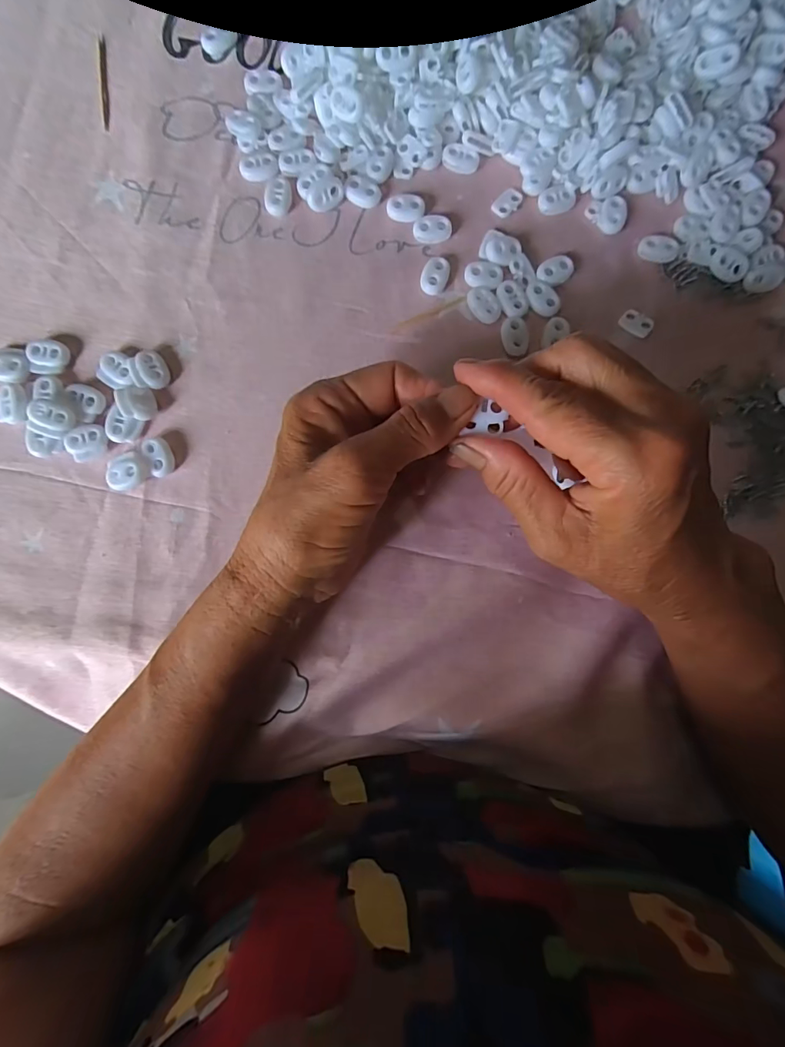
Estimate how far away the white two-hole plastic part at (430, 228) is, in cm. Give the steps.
Endpoints: (412, 229), (452, 230)
True size ≈ 2.4 cm
Size in the image = √((452 − 412)² + (230 − 229)²) = 40 px
Focal length ≈ 470 px
Distance from the camera = focal length × true size / size in the image = 470 × 2.4 / 40 = 28.2 cm
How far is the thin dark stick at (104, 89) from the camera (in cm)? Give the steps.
Endpoints: (100, 35), (106, 132)
True size ≈ 5.8 cm
Size in the image = √((106 − 100)² + (132 − 35)²) = 97 px
Distance from the camera = focal length × true size / size in the image = 470 × 5.8 / 97 = 28.1 cm
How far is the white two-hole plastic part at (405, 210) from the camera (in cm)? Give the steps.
Endpoints: (386, 208), (425, 208)
True size ≈ 2.3 cm
Size in the image = 425 − 386 = 39 px
Distance from the camera = focal length × true size / size in the image = 470 × 2.3 / 39 = 27.7 cm
